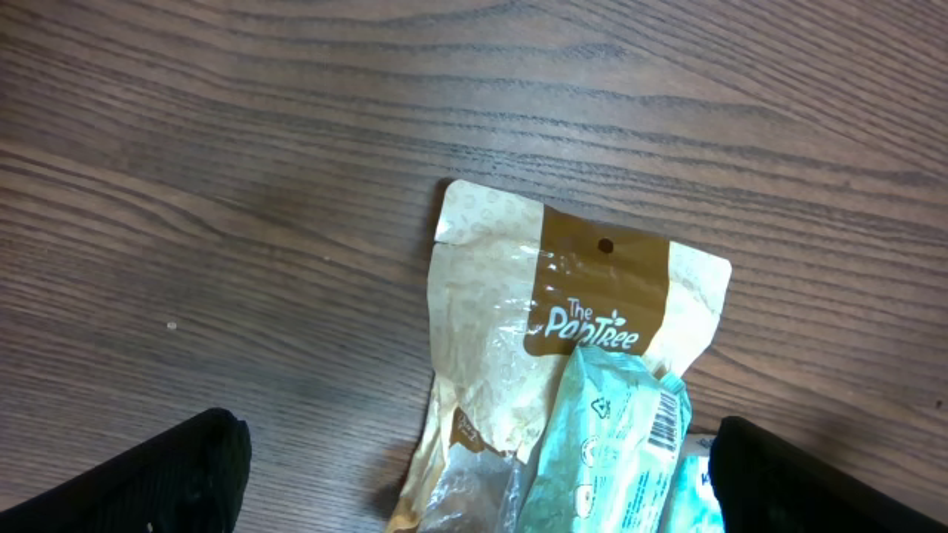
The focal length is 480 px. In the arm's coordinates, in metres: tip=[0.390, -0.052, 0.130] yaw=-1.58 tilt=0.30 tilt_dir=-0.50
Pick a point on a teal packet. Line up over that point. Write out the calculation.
Teal packet: pixel (619, 421)
Going straight down, the gripper lands at: (435, 300)
Offset right in the image ≈ 0.075 m
Offset up in the image ≈ -0.049 m
Image right, in the arm's axes = (cos(yaw), sin(yaw)) = (cos(-1.58), sin(-1.58)) = (-0.009, -1.000)
Image up, in the arm's axes = (-sin(yaw), cos(yaw)) = (1.000, -0.009)
Move = offset right × image right + offset up × image up = 0.075 × (-0.009, -1.000) + (-0.049) × (1.000, -0.009) = (-0.050, -0.075) m
Goal = tip + move = (0.390, -0.052) + (-0.050, -0.075) = (0.340, -0.127) m
Length of the move = √((-0.050)² + (-0.075)²) = 0.090 m
Already lined up (within 0.02 m)? 0.090 ≥ 0.02, so no
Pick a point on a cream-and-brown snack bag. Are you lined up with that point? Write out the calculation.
Cream-and-brown snack bag: pixel (551, 282)
Going straight down, the gripper lands at: (435, 300)
Offset right in the image ≈ 0.048 m
Offset up in the image ≈ 0.008 m
Image right, in the arm's axes = (cos(yaw), sin(yaw)) = (cos(-1.58), sin(-1.58)) = (-0.009, -1.000)
Image up, in the arm's axes = (-sin(yaw), cos(yaw)) = (1.000, -0.009)
Move = offset right × image right + offset up × image up = 0.048 × (-0.009, -1.000) + 0.008 × (1.000, -0.009) = (0.008, -0.048) m
Goal = tip + move = (0.390, -0.052) + (0.008, -0.048) = (0.398, -0.100) m
Length of the move = √(0.008² + (-0.048)²) = 0.049 m
Lined up (within 0.02 m)? 0.049 ≥ 0.02, so no
